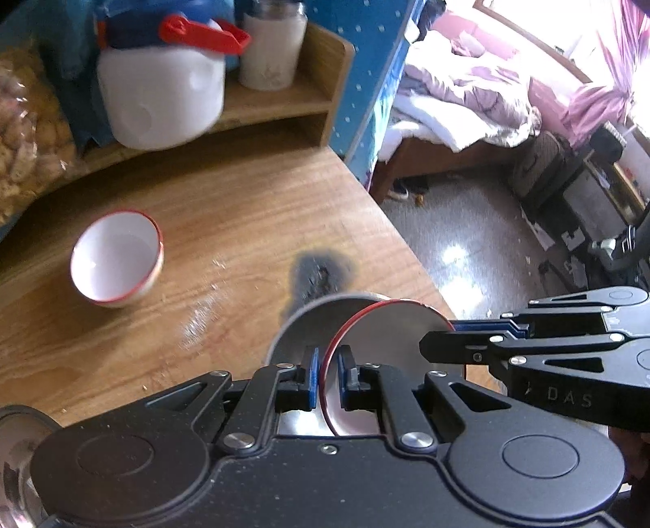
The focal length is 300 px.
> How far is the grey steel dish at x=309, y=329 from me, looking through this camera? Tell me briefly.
Roughly 194 mm from the viewpoint.
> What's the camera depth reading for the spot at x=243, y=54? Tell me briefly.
Estimated at 247 mm.
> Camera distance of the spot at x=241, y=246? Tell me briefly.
Roughly 267 mm.
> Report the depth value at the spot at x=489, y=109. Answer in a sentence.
It's 1043 mm away.
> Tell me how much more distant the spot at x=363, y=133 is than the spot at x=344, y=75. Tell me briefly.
Approximately 192 mm.
